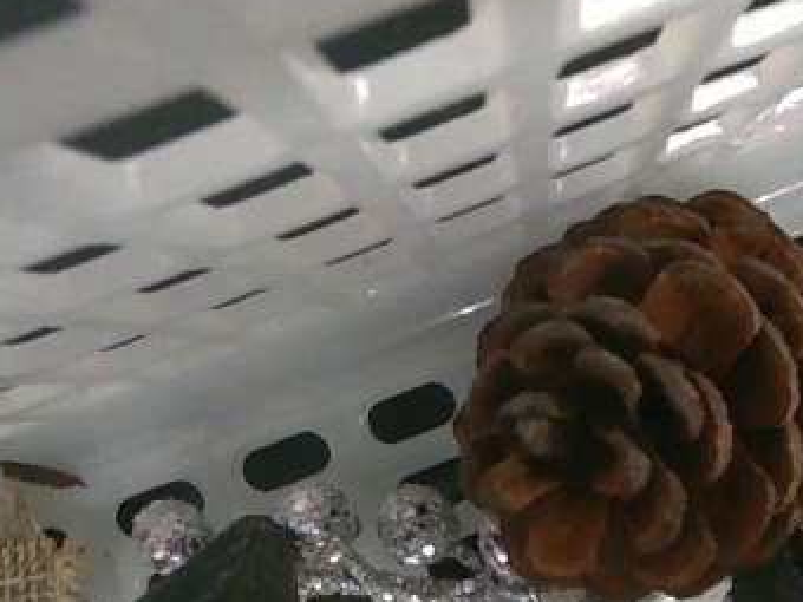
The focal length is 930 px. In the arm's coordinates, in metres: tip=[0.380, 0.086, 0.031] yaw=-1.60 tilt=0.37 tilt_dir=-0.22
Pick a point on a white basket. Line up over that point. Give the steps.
White basket: pixel (166, 249)
Where the gripper would land: (516, 536)
Gap right in the image ≈ -0.023 m
Gap up in the image ≈ 0.036 m
Image right, in the arm's axes = (cos(yaw), sin(yaw)) = (cos(-1.60), sin(-1.60)) = (-0.029, -1.000)
Image up, in the arm's axes = (-sin(yaw), cos(yaw)) = (1.000, -0.029)
Move = gap right × image right + gap up × image up = -0.023 × (-0.029, -1.000) + 0.036 × (1.000, -0.029) = (0.037, 0.022) m
Target = tip + move = (0.380, 0.086) + (0.037, 0.022) = (0.417, 0.108) m
Distance to move = √(0.037² + 0.022²) = 0.043 m
Already lined up (within 0.02 m)? 0.043 ≥ 0.02, so no
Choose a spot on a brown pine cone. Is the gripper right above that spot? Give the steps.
Brown pine cone: pixel (664, 414)
Where the gripper would land: (516, 536)
Gap right in the image ≈ 0.010 m
Gap up in the image ≈ 0.021 m
Image right, in the arm's axes = (cos(yaw), sin(yaw)) = (cos(-1.60), sin(-1.60)) = (-0.029, -1.000)
Image up, in the arm's axes = (-sin(yaw), cos(yaw)) = (1.000, -0.029)
Move = gap right × image right + gap up × image up = 0.010 × (-0.029, -1.000) + 0.021 × (1.000, -0.029) = (0.021, -0.011) m
Target = tip + move = (0.380, 0.086) + (0.021, -0.011) = (0.401, 0.075) m
Distance to move = √(0.021² + (-0.011)²) = 0.024 m
Lined up (within 0.02 m)? 0.024 ≥ 0.02, so no
